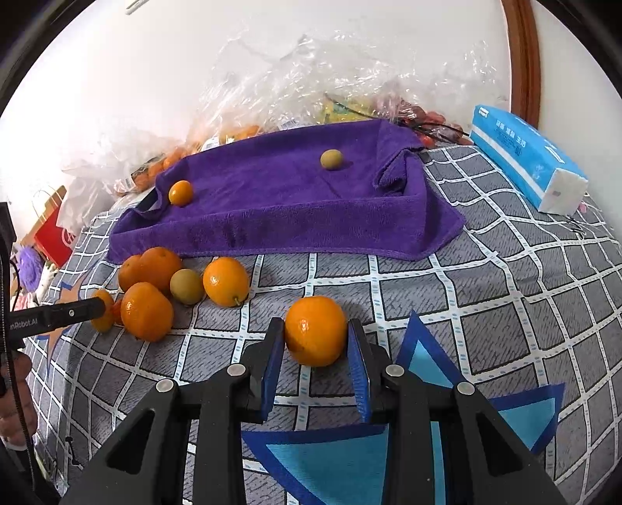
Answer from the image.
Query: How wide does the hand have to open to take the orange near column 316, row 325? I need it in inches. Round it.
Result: Approx. 1 in.
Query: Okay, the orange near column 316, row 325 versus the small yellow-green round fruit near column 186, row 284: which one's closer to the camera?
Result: The orange.
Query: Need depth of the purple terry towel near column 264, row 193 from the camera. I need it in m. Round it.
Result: Approx. 0.25 m.
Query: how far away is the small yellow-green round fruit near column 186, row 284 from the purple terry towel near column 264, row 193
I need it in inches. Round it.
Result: Approx. 5 in.
